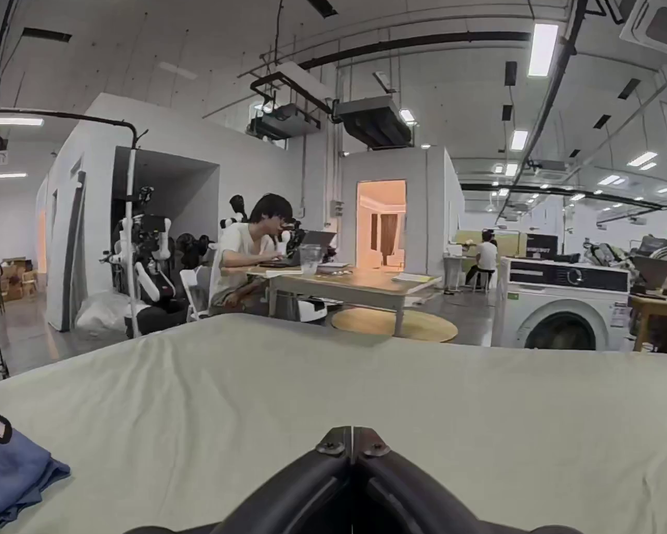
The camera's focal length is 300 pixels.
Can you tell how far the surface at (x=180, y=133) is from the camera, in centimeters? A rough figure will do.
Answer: 403 cm
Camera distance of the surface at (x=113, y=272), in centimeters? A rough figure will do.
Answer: 314 cm
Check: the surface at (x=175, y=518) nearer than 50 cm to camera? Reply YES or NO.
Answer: YES
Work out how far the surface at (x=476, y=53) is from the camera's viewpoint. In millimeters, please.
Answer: 4793 mm
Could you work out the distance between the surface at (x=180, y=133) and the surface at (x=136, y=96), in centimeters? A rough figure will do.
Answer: 194 cm
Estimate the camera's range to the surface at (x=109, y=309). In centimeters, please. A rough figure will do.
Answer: 257 cm
